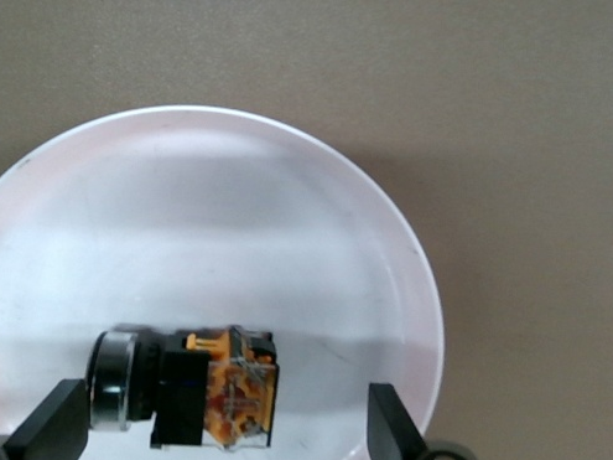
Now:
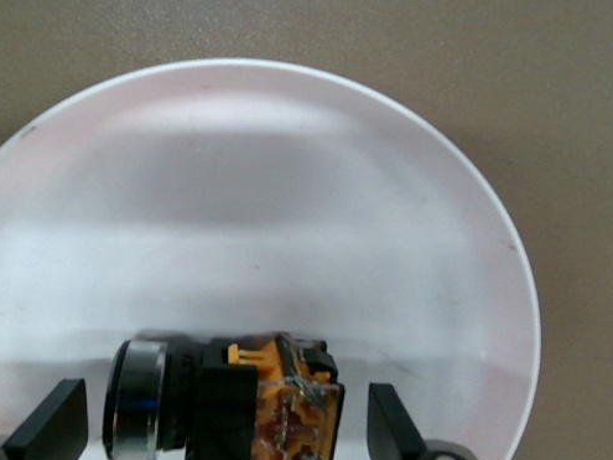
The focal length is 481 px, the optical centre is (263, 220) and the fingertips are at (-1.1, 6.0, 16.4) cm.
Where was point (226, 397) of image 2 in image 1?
[183, 376]
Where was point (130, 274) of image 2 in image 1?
[107, 277]
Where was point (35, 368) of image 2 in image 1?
[29, 357]
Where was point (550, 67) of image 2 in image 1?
[448, 105]
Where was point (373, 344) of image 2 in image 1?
[311, 334]
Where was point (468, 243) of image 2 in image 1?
[384, 249]
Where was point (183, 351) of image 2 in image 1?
[151, 340]
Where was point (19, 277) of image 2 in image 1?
[17, 280]
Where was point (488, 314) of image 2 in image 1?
[402, 308]
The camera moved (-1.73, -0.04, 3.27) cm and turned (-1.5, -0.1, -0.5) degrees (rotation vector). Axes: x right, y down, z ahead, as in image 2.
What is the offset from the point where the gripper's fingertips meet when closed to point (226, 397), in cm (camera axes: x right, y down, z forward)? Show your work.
Match in image 1: (183, 376)
Lens distortion: small
Without the rotation = (183, 376) rotated by (1.5, 0.1, 0.5) degrees = (183, 361)
Parallax in x = 183 - 226 = -43 px
Pixels from centre = 183 - 263 = -80 px
Depth = (focal length · move right - pixels from centre · move ahead) / parallax = (481 · (-1.73) - (-80) · 3.27) / (-43) = (-832.13 - (-261.6)) / (-43) = -570.53 / (-43) = 13.3 cm
Right of the camera = (x - centre x) · depth / focal length = (226 - 263) · 13.3 / 481 = -1.0 cm
Down from the camera = (y - centre y) · depth / focal length = (397 - 220) · 13.3 / 481 = 4.9 cm
From the fingertips = (right, down, depth) - fingertips = (-1.0, 4.9, 13.3) - (-1.1, 6.0, 16.4) = (0.1, -1.1, -3.1) cm
If I closed now, would that point be between the fingertips? maybe
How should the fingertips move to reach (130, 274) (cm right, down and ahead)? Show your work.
Match in image 1: (107, 277)
Lens distortion: small
Without the rotation = (107, 277) rotated by (1.5, 0.1, 0.5) degrees = (108, 263)
Parallax in x = 108 - 130 = -22 px
Pixels from centre = 108 - 263 = -155 px
Depth = (focal length · move right - pixels from centre · move ahead) / parallax = (481 · (-1.73) - (-155) · 3.27) / (-22) = (-832.13 - (-506.85)) / (-22) = -325.28 / (-22) = 14.8 cm
Right of the camera = (x - centre x) · depth / focal length = (130 - 263) · 14.8 / 481 = -4.1 cm
Down from the camera = (y - centre y) · depth / focal length = (274 - 220) · 14.8 / 481 = 1.7 cm
From the fingertips = (right, down, depth) - fingertips = (-4.1, 1.7, 14.8) - (-1.1, 6.0, 16.4) = (-3.0, -4.3, -1.6) cm
If I closed now, would that point be between the fingertips? no
